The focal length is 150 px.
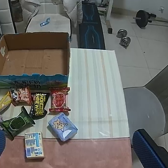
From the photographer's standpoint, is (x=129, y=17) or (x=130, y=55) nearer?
(x=130, y=55)

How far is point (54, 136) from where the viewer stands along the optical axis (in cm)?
53.6

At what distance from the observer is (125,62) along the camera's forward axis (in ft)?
5.569

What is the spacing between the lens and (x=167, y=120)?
0.896 metres

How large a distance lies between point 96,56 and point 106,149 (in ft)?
1.478

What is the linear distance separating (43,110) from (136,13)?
2.319m

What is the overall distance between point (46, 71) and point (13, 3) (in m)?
1.679

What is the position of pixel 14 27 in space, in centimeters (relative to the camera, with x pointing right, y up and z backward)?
(-60.4, 50.2, -119.4)

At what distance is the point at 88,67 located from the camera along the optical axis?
2.383 ft

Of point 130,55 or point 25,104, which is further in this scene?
point 130,55

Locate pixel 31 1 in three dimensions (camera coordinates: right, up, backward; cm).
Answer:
(-48.4, 79.6, -124.8)

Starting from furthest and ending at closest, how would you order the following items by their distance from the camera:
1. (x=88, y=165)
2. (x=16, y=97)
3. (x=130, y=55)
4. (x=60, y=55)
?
(x=130, y=55), (x=60, y=55), (x=16, y=97), (x=88, y=165)

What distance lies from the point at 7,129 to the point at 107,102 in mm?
410

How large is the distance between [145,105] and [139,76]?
0.718 meters

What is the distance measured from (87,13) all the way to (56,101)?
1.595 meters

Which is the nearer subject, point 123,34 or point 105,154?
point 105,154

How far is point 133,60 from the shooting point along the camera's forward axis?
68.34 inches

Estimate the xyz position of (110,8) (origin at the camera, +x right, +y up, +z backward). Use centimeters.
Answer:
(38.6, 104.4, -193.2)

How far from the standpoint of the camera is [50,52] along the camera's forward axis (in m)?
0.742

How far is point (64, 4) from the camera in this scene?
1301mm

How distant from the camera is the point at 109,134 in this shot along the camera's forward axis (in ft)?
1.843

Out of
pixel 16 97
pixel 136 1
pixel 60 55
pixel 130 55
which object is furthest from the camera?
pixel 136 1

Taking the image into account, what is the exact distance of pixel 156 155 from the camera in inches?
3.33
